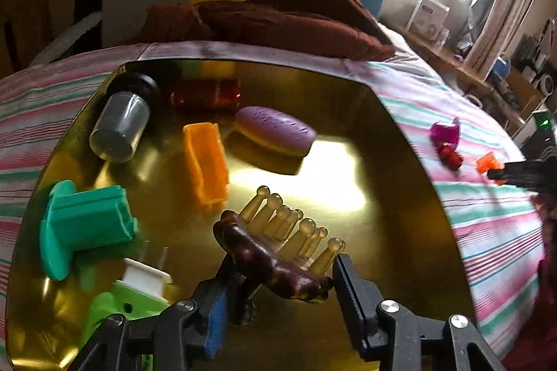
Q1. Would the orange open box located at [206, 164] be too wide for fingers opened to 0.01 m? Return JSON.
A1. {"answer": true}

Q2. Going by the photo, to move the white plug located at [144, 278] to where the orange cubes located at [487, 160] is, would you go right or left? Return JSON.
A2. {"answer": "right"}

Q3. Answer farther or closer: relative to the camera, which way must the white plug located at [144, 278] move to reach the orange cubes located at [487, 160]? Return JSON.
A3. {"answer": "farther"}

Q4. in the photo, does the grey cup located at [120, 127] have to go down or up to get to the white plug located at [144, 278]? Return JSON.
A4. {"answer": "down"}

